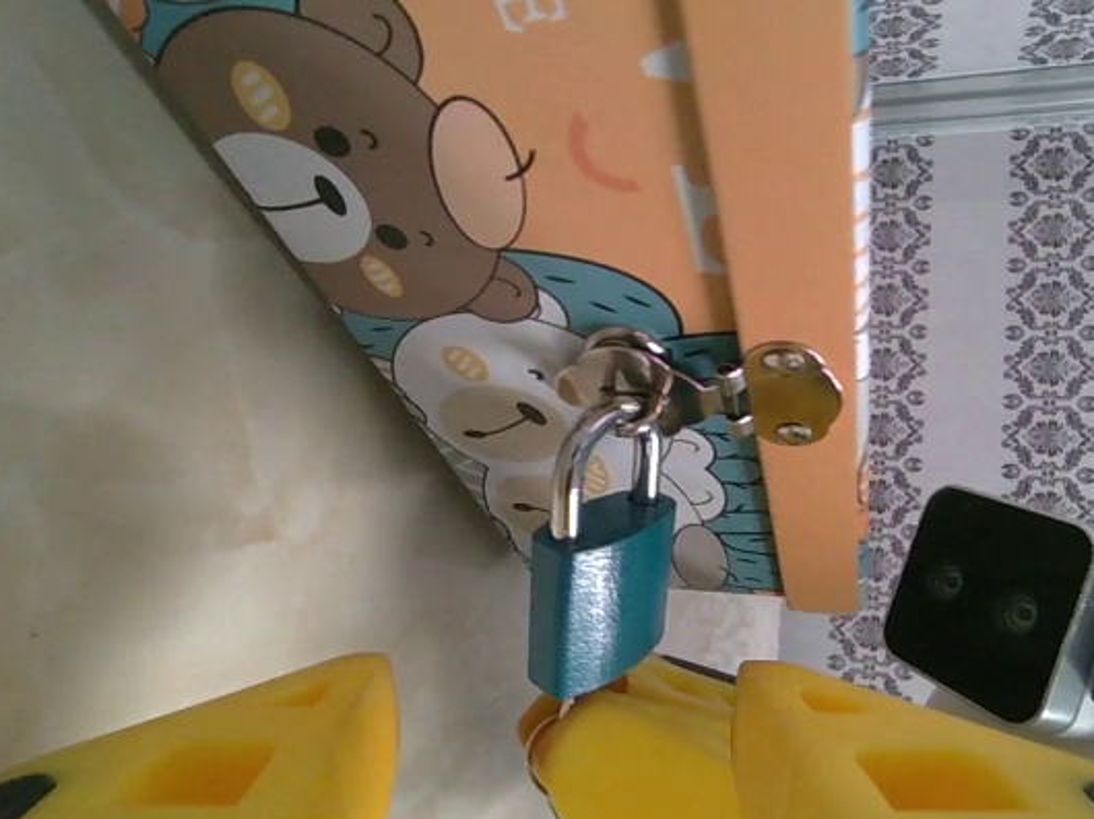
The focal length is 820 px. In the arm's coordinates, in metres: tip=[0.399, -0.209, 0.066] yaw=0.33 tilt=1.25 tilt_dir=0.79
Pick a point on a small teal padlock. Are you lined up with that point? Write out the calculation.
Small teal padlock: at (603, 605)
Where the gripper would land if lowered straight down: (230, 647)
Error right in the picture ≈ 0.022 m
Error up in the picture ≈ 0.005 m
Picture right, in the arm's axes = (cos(yaw), sin(yaw)) = (cos(0.33), sin(0.33)) = (0.946, 0.324)
Picture up, in the arm's axes = (-sin(yaw), cos(yaw)) = (-0.324, 0.946)
Move = error right · picture right + error up · picture up = 0.022 · (0.946, 0.324) + 0.005 · (-0.324, 0.946) = (0.019, 0.012) m
New position = tip + move = (0.399, -0.209) + (0.019, 0.012) = (0.418, -0.197) m
Length of the move = √(0.019² + 0.012²) = 0.022 m
Lined up (within 0.02 m)? 0.022 ≥ 0.02, so no
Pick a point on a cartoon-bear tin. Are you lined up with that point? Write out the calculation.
Cartoon-bear tin: at (389, 172)
Where the gripper would land if lowered straight down: (230, 647)
Error right in the picture ≈ -0.003 m
Error up in the picture ≈ 0.061 m
Picture right, in the arm's axes = (cos(yaw), sin(yaw)) = (cos(0.33), sin(0.33)) = (0.946, 0.324)
Picture up, in the arm's axes = (-sin(yaw), cos(yaw)) = (-0.324, 0.946)
Move = error right · picture right + error up · picture up = -0.003 · (0.946, 0.324) + 0.061 · (-0.324, 0.946) = (-0.023, 0.057) m
New position = tip + move = (0.399, -0.209) + (-0.023, 0.057) = (0.376, -0.152) m
Length of the move = √((-0.023)² + 0.057²) = 0.061 m
Lined up (within 0.02 m)? 0.061 ≥ 0.02, so no
